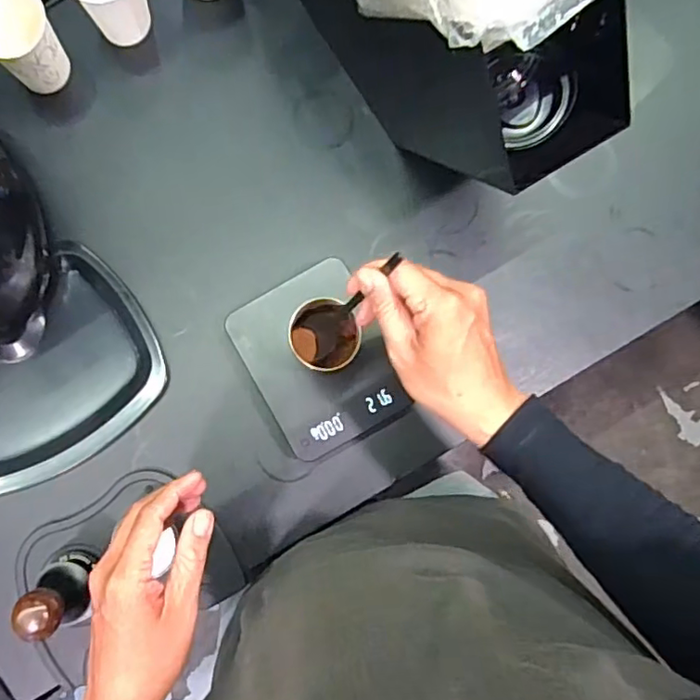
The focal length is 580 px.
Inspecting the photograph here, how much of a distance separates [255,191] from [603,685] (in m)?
0.49

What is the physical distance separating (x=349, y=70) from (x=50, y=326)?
0.41 metres

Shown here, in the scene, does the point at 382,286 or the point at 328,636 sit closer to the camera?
the point at 328,636

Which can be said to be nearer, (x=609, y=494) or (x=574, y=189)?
(x=609, y=494)

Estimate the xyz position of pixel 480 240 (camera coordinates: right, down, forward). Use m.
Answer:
(0.122, -0.105, 0.580)

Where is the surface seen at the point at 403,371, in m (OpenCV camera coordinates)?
(0.035, 0.015, 0.407)

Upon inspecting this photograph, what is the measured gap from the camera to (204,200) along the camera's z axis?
1.865ft

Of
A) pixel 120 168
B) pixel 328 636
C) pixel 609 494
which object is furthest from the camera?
pixel 120 168

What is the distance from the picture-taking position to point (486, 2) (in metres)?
0.39

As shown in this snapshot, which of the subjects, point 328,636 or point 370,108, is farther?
point 370,108

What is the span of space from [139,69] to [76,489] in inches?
17.21

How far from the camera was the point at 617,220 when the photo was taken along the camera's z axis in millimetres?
597

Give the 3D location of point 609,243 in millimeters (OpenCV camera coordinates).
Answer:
(244, -102, 594)

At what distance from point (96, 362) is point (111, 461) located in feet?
0.38

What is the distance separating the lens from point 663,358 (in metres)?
1.55

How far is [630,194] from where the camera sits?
59.9 cm

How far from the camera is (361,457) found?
54.8 cm

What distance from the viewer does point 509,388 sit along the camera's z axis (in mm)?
403

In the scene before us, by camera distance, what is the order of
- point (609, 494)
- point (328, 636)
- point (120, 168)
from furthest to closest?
point (120, 168)
point (609, 494)
point (328, 636)

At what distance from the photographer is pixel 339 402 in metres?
0.54

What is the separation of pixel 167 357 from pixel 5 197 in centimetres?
20.2

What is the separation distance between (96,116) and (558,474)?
1.781 ft

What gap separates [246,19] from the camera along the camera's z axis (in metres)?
0.59
